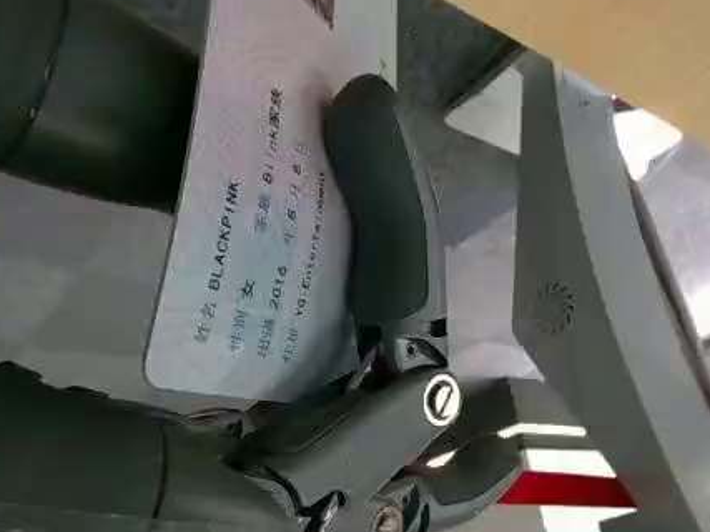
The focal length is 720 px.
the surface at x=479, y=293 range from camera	2.425 metres
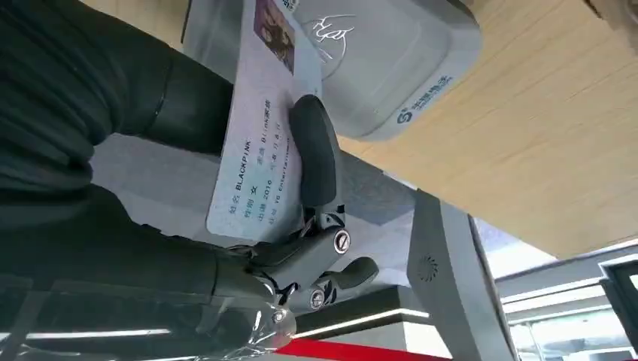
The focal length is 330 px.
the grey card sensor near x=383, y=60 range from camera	0.154 metres
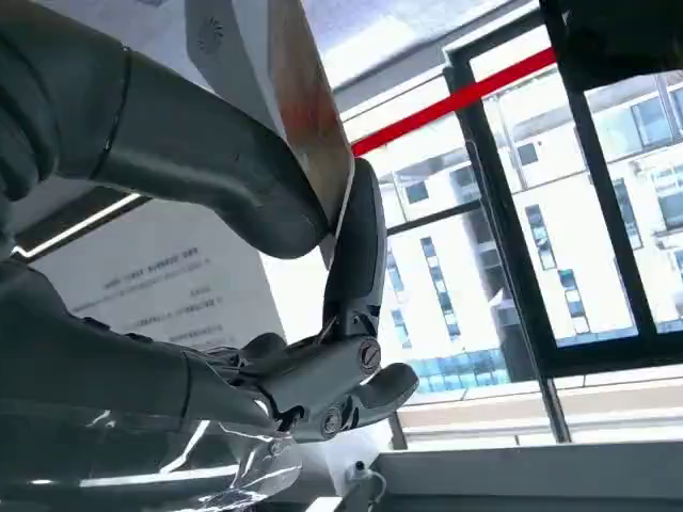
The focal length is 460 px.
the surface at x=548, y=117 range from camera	3.381 metres
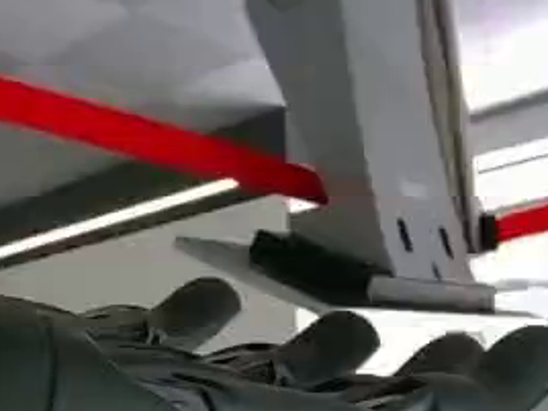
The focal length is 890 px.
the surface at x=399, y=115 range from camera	1.316 metres
